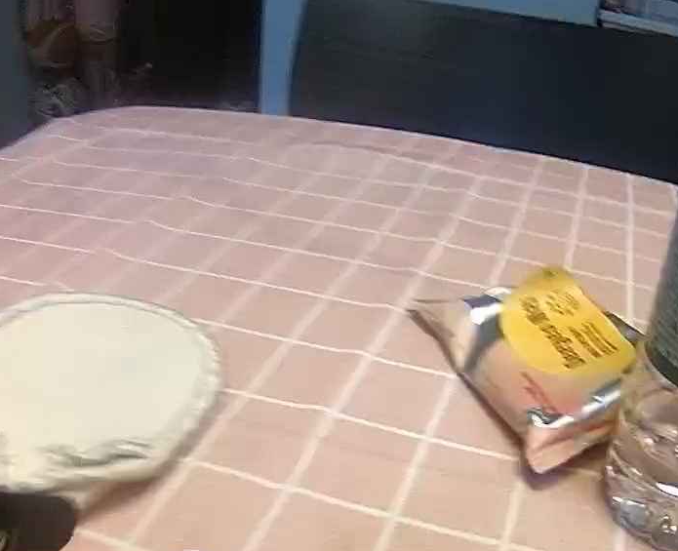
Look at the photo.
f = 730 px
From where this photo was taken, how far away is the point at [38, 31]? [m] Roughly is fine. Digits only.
2.67
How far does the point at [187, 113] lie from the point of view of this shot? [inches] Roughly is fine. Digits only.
29
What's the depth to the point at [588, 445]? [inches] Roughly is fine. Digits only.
10
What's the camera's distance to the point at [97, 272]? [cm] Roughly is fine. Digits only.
40
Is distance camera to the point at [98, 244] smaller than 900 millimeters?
yes
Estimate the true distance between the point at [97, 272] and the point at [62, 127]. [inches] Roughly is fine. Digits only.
14
